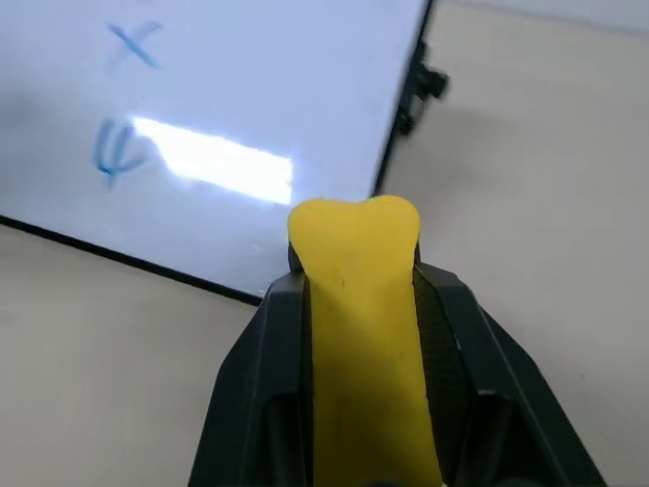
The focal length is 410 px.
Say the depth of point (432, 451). Around 0.077 metres.
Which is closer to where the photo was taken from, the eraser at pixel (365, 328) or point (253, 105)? The eraser at pixel (365, 328) is nearer the lens.
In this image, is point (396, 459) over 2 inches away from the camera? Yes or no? Yes
